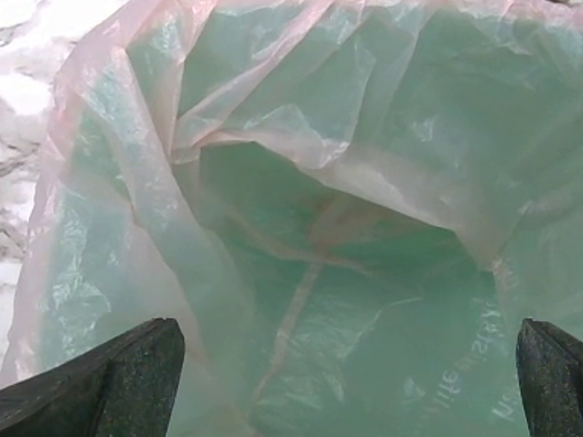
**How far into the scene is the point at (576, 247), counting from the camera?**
Approx. 9.9 in.

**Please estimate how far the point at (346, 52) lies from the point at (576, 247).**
Approx. 5.3 in.

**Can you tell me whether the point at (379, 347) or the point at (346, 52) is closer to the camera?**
The point at (346, 52).

